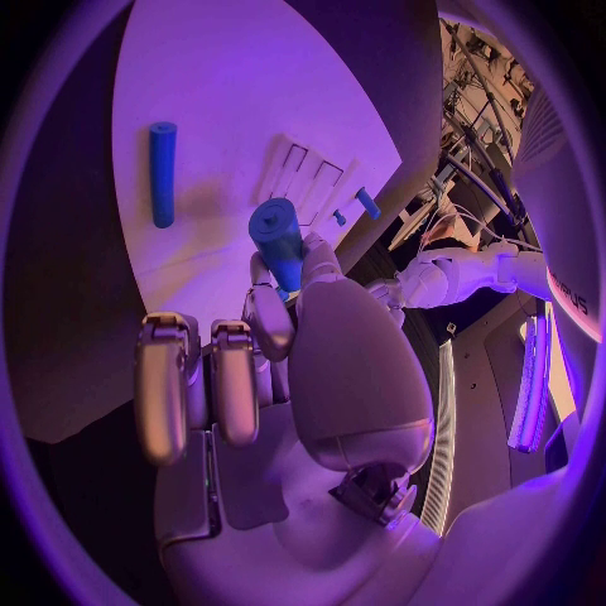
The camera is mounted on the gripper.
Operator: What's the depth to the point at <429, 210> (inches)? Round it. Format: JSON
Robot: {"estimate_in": 48}
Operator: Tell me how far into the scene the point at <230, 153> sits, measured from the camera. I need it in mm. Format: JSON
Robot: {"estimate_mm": 93}
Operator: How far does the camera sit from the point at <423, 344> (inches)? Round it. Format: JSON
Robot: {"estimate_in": 81}
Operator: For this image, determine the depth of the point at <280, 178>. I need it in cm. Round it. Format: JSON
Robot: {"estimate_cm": 13}
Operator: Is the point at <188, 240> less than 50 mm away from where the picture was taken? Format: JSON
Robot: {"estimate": false}
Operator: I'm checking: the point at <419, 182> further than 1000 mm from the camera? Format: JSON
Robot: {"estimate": false}
